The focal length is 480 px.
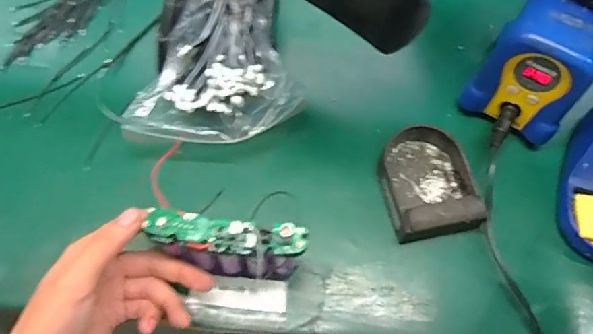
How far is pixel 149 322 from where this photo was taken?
1.168 feet

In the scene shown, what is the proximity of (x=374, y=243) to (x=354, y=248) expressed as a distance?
20mm

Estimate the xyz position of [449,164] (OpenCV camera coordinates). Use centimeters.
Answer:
(14.6, -0.2, 45.8)

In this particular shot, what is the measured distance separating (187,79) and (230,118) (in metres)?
0.05

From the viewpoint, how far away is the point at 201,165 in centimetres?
46.0

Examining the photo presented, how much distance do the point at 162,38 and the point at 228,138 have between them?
11.0 cm

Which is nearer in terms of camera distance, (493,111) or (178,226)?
(178,226)

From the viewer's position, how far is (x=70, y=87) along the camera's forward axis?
0.50 meters

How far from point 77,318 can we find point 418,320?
0.26m

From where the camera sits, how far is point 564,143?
0.48 m

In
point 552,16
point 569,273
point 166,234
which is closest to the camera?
point 166,234

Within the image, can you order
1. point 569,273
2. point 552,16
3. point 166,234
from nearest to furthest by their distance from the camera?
1. point 166,234
2. point 552,16
3. point 569,273

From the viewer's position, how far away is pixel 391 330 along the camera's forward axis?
40.3 centimetres

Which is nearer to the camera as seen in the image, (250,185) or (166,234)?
(166,234)

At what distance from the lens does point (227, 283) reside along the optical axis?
41.3 centimetres

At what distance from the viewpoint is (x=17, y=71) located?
0.51 m

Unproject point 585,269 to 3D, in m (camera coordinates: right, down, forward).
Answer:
(0.268, 0.095, 0.445)

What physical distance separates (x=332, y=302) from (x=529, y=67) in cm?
26.4

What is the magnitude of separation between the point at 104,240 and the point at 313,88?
27.1 cm

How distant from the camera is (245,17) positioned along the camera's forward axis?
1.673 feet

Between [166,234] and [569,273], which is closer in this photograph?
[166,234]

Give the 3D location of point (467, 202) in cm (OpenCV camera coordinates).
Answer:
(14.8, 3.1, 41.4)

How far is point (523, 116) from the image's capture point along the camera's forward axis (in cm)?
45.6
